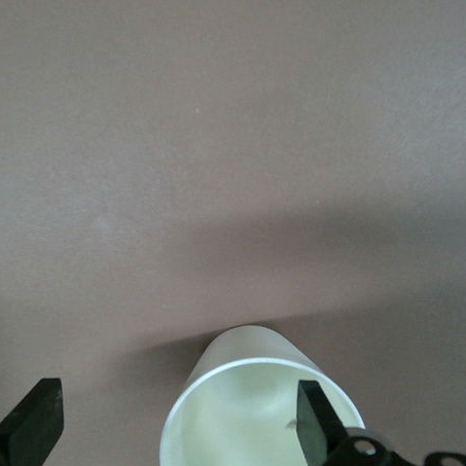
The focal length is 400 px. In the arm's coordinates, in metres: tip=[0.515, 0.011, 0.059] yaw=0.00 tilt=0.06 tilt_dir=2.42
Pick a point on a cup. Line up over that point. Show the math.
Cup: pixel (244, 452)
Going straight down, the gripper lands at: (179, 402)
Error right in the image: about 0.027 m
Error up in the image: about -0.040 m
Image right, in the arm's axes = (cos(yaw), sin(yaw)) = (cos(0.00), sin(0.00)) = (1.000, 0.000)
Image up, in the arm's axes = (-sin(yaw), cos(yaw)) = (0.000, 1.000)
Move = error right * image right + error up * image up = 0.027 * (1.000, 0.000) + (-0.040) * (0.000, 1.000) = (0.027, -0.040) m
Goal = tip + move = (0.515, 0.011) + (0.027, -0.040) = (0.542, -0.029) m
Distance to move = sqrt(0.027^2 + (-0.040)^2) = 0.048 m
Lined up before the move (within 0.02 m)? 0.048 >= 0.02, so no
